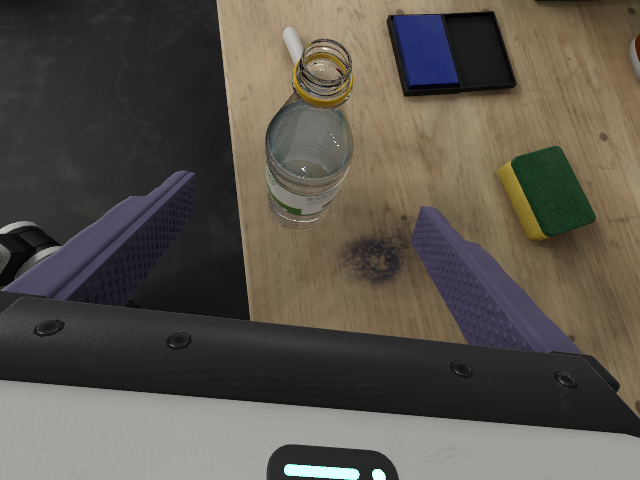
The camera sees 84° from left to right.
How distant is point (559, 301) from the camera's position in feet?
1.278

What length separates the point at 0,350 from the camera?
0.201 feet

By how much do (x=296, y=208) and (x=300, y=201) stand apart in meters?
0.018

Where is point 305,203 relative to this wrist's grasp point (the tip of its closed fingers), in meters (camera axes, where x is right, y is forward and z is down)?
(-0.005, 0.072, -0.011)

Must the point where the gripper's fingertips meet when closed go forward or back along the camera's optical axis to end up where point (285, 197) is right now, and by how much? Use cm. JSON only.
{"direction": "forward", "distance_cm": 7.1}

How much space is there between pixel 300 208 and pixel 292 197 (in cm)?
2.2

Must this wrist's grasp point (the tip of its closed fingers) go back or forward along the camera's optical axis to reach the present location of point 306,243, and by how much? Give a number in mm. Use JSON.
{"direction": "forward", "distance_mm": 162}

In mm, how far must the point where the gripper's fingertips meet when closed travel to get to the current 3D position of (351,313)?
181

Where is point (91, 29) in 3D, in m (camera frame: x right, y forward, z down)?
(-0.899, 1.395, -0.828)

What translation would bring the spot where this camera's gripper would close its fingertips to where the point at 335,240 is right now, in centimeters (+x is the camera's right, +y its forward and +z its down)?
(2.3, 16.7, 1.9)

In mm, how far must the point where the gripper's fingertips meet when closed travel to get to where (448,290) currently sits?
90

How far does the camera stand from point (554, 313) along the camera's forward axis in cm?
38.6

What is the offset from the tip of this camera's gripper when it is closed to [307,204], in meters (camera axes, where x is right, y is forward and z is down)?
(-0.004, 0.074, -0.010)

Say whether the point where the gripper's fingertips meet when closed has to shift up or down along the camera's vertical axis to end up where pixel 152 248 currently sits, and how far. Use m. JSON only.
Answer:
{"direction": "down", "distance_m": 0.022}

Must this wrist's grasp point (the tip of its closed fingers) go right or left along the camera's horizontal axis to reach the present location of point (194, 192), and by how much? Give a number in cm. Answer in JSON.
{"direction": "left", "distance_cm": 6.3}

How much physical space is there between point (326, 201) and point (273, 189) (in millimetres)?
44

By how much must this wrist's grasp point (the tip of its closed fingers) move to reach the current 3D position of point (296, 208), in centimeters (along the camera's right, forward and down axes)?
(-1.3, 8.6, -0.8)

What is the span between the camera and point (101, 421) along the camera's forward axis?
0.172 feet

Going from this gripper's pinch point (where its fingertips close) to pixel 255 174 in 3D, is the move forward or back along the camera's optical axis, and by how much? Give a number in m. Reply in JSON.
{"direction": "forward", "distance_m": 0.173}

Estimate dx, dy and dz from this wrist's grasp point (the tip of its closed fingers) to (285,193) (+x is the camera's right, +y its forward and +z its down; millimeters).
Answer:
(-20, 63, -17)
